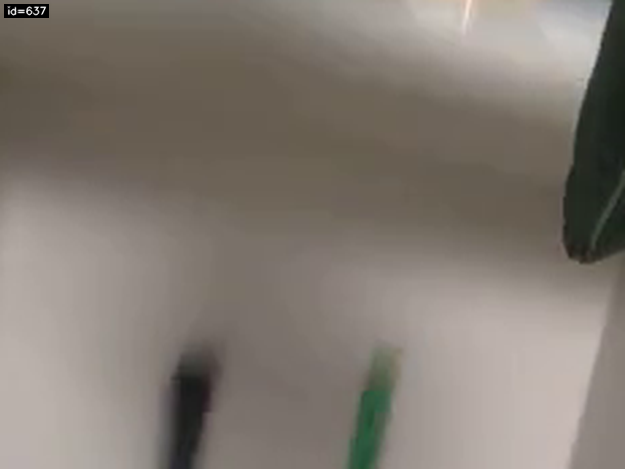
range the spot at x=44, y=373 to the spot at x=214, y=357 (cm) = 8.6
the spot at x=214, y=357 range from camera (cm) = 44.4
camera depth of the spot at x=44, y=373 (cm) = 44.4
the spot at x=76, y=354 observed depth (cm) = 44.3
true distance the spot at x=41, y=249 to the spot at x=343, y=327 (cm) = 15.4
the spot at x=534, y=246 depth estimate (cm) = 43.7
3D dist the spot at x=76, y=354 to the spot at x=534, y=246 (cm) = 23.5
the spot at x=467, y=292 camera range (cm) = 44.2
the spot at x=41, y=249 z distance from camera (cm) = 43.1
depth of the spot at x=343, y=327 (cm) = 44.3
